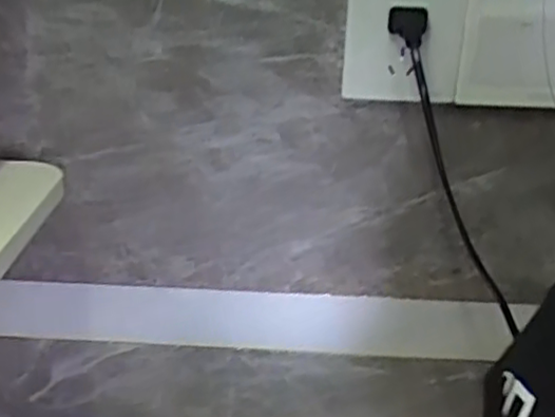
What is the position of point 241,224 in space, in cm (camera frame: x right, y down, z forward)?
(-3.1, 1.3, 60.9)

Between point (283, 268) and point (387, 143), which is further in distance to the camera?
point (283, 268)

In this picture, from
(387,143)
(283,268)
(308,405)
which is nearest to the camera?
(387,143)

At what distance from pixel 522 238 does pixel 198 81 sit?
0.976 feet

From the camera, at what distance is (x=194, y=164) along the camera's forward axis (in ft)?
1.925

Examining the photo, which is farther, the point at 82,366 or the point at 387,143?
the point at 82,366

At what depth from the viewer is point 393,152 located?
57.5 centimetres

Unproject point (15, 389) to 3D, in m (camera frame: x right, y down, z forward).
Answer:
(-0.255, 0.176, 0.701)

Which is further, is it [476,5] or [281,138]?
[281,138]

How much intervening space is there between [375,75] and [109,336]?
1.141 ft

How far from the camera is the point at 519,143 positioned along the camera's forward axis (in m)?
0.564

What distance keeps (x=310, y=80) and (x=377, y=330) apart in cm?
24.1

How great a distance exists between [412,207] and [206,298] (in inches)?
7.90

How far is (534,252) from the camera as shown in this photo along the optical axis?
60.8 centimetres

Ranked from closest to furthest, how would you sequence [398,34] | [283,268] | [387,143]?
[398,34] < [387,143] < [283,268]

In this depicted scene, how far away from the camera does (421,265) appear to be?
617 mm

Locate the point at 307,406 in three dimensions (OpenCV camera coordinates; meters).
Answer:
(0.029, 0.190, 0.694)

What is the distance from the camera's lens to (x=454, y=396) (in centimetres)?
67.6

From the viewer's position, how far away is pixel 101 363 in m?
0.688

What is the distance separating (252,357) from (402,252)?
0.576 feet

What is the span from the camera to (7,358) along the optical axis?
688 millimetres

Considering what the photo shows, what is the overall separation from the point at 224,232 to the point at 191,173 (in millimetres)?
59

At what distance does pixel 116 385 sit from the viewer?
0.698m
